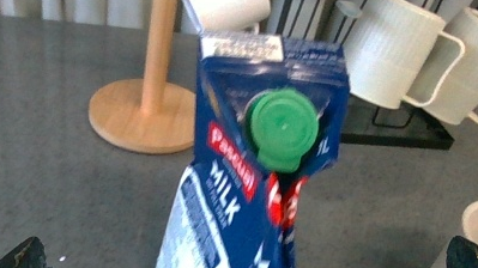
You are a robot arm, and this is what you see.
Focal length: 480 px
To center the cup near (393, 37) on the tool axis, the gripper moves 17.7 centimeters right and 6.7 centimeters down.
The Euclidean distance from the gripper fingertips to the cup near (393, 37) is 40.6 centimeters.
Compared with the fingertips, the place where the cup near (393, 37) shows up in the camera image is higher.
